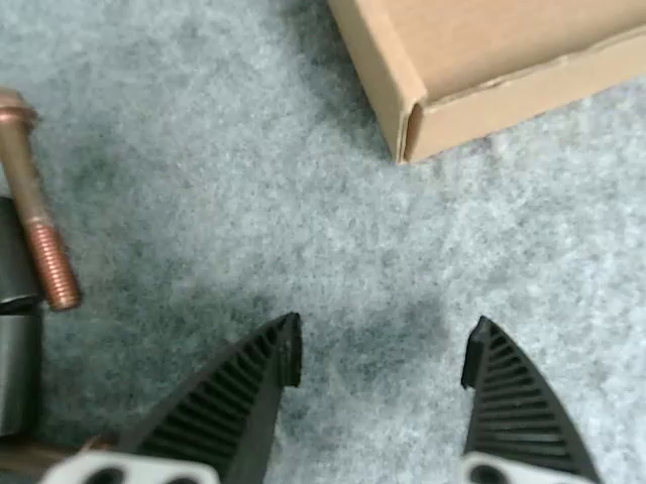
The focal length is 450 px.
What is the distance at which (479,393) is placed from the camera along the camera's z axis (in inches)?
3.65

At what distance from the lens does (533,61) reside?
5.50 inches

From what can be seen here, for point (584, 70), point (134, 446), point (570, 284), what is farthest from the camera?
point (570, 284)

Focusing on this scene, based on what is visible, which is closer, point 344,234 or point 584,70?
point 584,70

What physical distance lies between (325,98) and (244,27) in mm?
37

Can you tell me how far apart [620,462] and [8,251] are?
179 millimetres

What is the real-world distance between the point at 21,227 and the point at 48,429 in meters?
0.060

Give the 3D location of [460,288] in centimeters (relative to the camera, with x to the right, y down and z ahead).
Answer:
(3.7, 1.3, 13.1)

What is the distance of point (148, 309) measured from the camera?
5.38 inches

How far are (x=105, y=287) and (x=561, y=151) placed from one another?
143 millimetres

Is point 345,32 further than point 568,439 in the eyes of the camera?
Yes

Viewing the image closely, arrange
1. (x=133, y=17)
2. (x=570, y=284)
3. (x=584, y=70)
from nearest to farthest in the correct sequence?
1. (x=584, y=70)
2. (x=570, y=284)
3. (x=133, y=17)

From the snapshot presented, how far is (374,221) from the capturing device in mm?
136

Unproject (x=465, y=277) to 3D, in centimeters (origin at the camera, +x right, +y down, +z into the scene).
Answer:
(3.8, 1.0, 13.2)

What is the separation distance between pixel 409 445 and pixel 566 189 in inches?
3.40

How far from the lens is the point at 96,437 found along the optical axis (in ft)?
0.430

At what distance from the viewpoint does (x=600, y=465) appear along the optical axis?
12.2cm

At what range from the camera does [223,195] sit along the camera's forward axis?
0.460ft

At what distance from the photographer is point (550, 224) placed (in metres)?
0.132

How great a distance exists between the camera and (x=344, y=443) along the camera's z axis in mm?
127

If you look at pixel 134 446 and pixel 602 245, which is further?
pixel 602 245

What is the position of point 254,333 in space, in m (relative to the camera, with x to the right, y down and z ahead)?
(-0.019, 0.022, 0.109)

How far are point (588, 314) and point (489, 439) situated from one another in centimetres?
6.5
